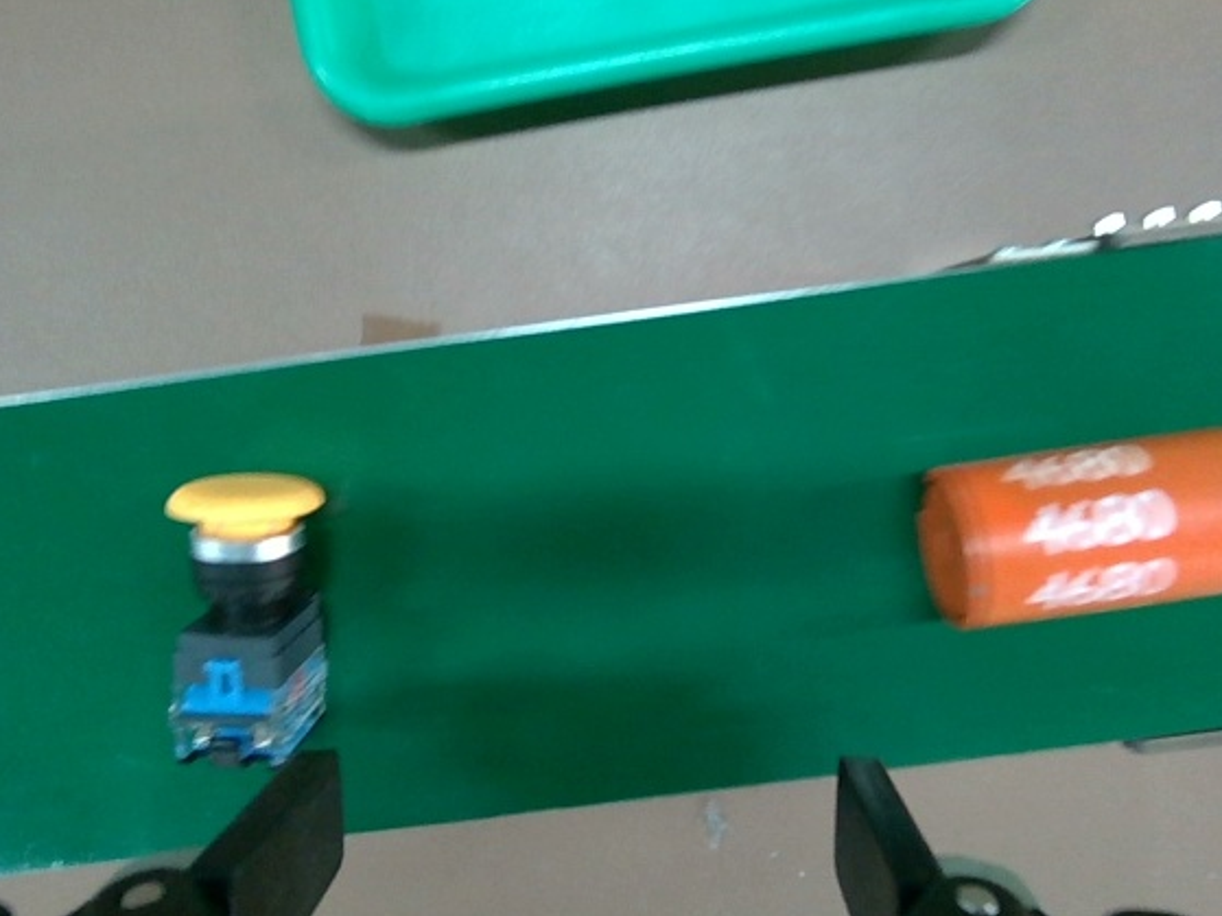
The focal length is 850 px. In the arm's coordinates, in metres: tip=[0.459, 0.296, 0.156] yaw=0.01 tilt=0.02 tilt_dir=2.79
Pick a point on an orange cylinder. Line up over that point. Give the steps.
Orange cylinder: at (1140, 521)
Spot straight below the gripper: (620, 634)
Error right in the image: about 0.138 m
Error up in the image: about 0.038 m
Image right, in the arm's axes = (cos(yaw), sin(yaw)) = (cos(0.01), sin(0.01)) = (1.000, 0.010)
Image up, in the arm's axes = (-sin(yaw), cos(yaw)) = (-0.010, 1.000)
Move = error right * image right + error up * image up = 0.138 * (1.000, 0.010) + 0.038 * (-0.010, 1.000) = (0.138, 0.039) m
New position = tip + move = (0.459, 0.296) + (0.138, 0.039) = (0.597, 0.335) m
Length of the move = sqrt(0.138^2 + 0.039^2) = 0.143 m
Lined up before the move (within 0.02 m)? 0.143 >= 0.02, so no
